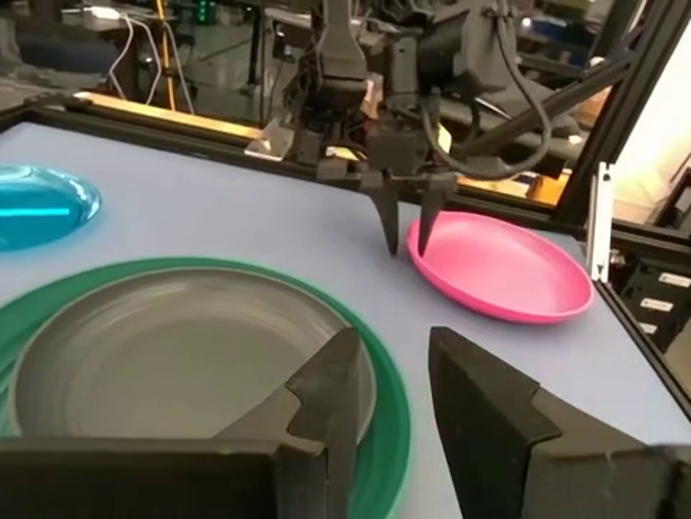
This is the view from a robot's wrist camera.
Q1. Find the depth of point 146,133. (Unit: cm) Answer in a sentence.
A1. The camera sees point 146,133 at a depth of 60.8 centimeters.

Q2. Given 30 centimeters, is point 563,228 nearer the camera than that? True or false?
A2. False.

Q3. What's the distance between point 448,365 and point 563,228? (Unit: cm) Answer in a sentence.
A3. A straight line from point 448,365 to point 563,228 would be 60.3 centimeters long.

